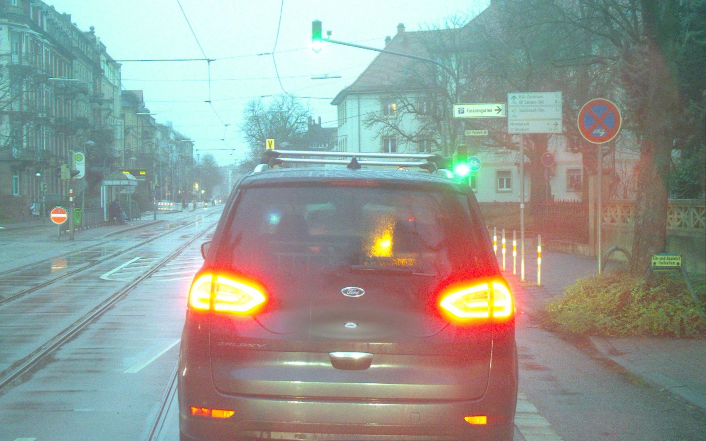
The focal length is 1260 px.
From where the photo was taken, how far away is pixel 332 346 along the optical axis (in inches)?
240

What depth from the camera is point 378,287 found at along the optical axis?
6125 mm

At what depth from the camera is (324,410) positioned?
20.0 ft

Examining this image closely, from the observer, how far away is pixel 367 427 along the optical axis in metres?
6.08

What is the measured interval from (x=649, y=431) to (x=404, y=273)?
3.56 m

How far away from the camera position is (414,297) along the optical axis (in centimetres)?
614

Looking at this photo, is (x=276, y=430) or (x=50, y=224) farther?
(x=50, y=224)

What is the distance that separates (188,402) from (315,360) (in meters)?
0.67

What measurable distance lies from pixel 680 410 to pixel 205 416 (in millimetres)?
4993

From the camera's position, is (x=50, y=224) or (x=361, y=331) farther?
(x=50, y=224)

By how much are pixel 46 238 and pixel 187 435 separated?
41682 mm

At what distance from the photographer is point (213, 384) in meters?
6.11

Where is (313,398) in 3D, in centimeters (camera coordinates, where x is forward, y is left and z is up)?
(607, 18, -88)

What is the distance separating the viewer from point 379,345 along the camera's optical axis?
6.16 meters

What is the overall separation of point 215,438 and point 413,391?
995 millimetres

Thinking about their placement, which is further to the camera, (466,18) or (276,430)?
(466,18)

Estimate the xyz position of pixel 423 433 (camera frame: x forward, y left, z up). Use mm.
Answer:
(6084, -350, -1043)

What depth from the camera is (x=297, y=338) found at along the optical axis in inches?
240

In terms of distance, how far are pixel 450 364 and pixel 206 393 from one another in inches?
47.5

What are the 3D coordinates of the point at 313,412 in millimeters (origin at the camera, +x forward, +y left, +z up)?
(6137, 180, -952)

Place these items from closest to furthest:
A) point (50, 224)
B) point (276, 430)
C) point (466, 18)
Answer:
point (276, 430) < point (466, 18) < point (50, 224)

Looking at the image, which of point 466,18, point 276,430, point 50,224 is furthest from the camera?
point 50,224

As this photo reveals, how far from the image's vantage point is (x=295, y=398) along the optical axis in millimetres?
6103
